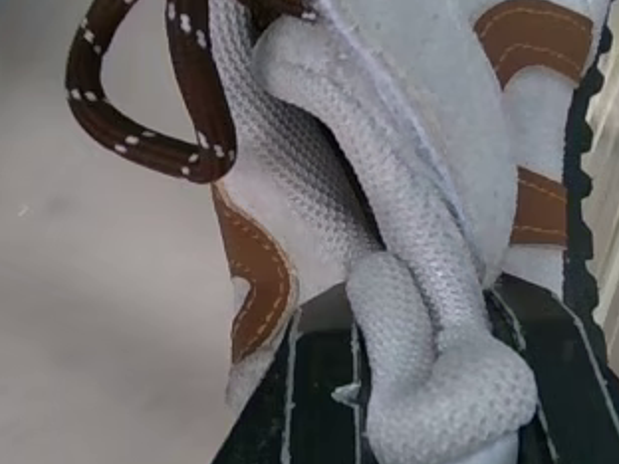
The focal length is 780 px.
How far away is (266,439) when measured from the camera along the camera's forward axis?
6.2 centimetres

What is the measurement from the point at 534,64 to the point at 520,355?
5.1 centimetres

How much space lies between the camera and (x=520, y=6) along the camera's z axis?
0.105 meters

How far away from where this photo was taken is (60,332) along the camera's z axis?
0.258 meters

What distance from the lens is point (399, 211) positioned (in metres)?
0.074

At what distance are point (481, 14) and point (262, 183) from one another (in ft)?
0.125

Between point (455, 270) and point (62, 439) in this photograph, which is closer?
point (455, 270)

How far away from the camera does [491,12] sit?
0.331 ft

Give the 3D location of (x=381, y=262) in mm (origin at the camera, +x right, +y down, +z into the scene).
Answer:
(7, 3, 74)

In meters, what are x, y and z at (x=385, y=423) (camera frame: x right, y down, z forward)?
(0.006, 0.015, 0.062)

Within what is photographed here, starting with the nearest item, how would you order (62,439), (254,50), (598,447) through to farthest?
(598,447)
(254,50)
(62,439)

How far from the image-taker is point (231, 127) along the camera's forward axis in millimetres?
83

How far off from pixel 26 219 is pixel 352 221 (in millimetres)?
207

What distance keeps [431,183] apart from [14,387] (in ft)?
0.701

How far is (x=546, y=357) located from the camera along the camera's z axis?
6.7cm

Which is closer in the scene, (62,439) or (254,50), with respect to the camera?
(254,50)

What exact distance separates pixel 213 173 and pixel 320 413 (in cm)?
3.2

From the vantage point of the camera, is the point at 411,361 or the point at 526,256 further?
the point at 526,256

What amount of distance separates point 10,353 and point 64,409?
2.5cm

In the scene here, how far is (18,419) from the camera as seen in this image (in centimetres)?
25.0

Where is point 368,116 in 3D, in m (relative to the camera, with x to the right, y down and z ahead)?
(0.006, -0.011, 0.075)

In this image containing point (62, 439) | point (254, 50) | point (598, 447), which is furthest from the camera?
point (62, 439)

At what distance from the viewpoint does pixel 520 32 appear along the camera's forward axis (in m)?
0.104
